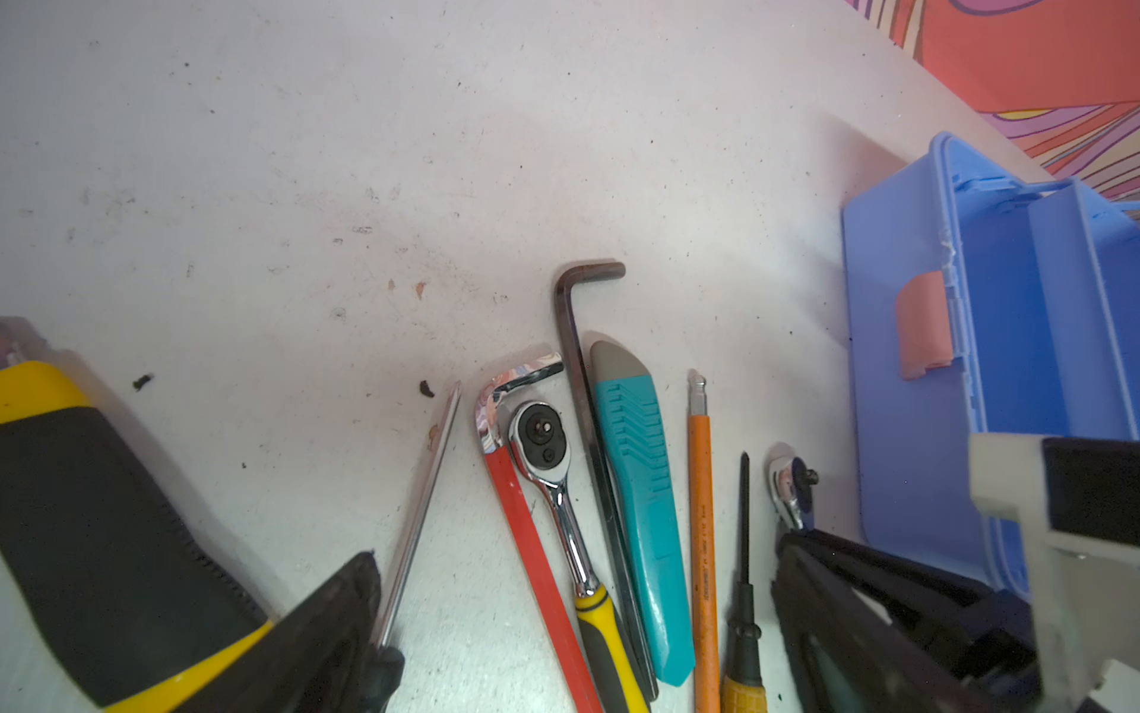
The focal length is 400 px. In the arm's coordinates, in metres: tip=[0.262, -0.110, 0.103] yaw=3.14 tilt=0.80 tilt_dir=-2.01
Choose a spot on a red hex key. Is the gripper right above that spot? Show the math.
Red hex key: pixel (523, 524)
Going straight down, the gripper lands at: (484, 521)
Offset right in the picture ≈ 0.016 m
Offset up in the picture ≈ -0.001 m
Picture right, in the arm's axes = (cos(yaw), sin(yaw)) = (cos(3.14), sin(3.14)) = (-1.000, 0.002)
Picture up, in the arm's axes = (-sin(yaw), cos(yaw)) = (-0.002, -1.000)
Move = offset right × picture right + offset up × picture up = 0.016 × (-1.000, 0.002) + (-0.001) × (-0.002, -1.000) = (-0.016, 0.001) m
Target = tip + move = (0.262, -0.110) + (-0.016, 0.001) = (0.246, -0.109) m
Length of the move = √((-0.016)² + 0.001²) = 0.016 m
Lined up (within 0.02 m)? 0.016 < 0.02, so yes
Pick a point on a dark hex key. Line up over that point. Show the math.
Dark hex key: pixel (578, 366)
Going straight down, the gripper lands at: (484, 521)
Offset right in the picture ≈ 0.042 m
Offset up in the picture ≈ 0.068 m
Picture right, in the arm's axes = (cos(yaw), sin(yaw)) = (cos(3.14), sin(3.14)) = (-1.000, 0.002)
Picture up, in the arm's axes = (-sin(yaw), cos(yaw)) = (-0.002, -1.000)
Move = offset right × picture right + offset up × picture up = 0.042 × (-1.000, 0.002) + 0.068 × (-0.002, -1.000) = (-0.042, -0.068) m
Target = tip + move = (0.262, -0.110) + (-0.042, -0.068) = (0.220, -0.178) m
Length of the move = √((-0.042)² + (-0.068)²) = 0.080 m
Already lined up (within 0.02 m)? 0.080 ≥ 0.02, so no
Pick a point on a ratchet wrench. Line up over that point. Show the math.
Ratchet wrench: pixel (791, 482)
Going straight down, the gripper lands at: (484, 521)
Offset right in the picture ≈ 0.176 m
Offset up in the picture ≈ 0.010 m
Picture right, in the arm's axes = (cos(yaw), sin(yaw)) = (cos(3.14), sin(3.14)) = (-1.000, 0.002)
Picture up, in the arm's axes = (-sin(yaw), cos(yaw)) = (-0.002, -1.000)
Move = offset right × picture right + offset up × picture up = 0.176 × (-1.000, 0.002) + 0.010 × (-0.002, -1.000) = (-0.176, -0.010) m
Target = tip + move = (0.262, -0.110) + (-0.176, -0.010) = (0.086, -0.120) m
Length of the move = √((-0.176)² + (-0.010)²) = 0.176 m
Already lined up (within 0.02 m)? 0.176 ≥ 0.02, so no
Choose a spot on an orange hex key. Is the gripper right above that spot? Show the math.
Orange hex key: pixel (699, 524)
Going straight down, the gripper lands at: (484, 521)
Offset right in the picture ≈ 0.112 m
Offset up in the picture ≈ -0.007 m
Picture right, in the arm's axes = (cos(yaw), sin(yaw)) = (cos(3.14), sin(3.14)) = (-1.000, 0.002)
Picture up, in the arm's axes = (-sin(yaw), cos(yaw)) = (-0.002, -1.000)
Move = offset right × picture right + offset up × picture up = 0.112 × (-1.000, 0.002) + (-0.007) × (-0.002, -1.000) = (-0.112, 0.007) m
Target = tip + move = (0.262, -0.110) + (-0.112, 0.007) = (0.150, -0.103) m
Length of the move = √((-0.112)² + 0.007²) = 0.112 m
Lined up (within 0.02 m)? 0.112 ≥ 0.02, so no
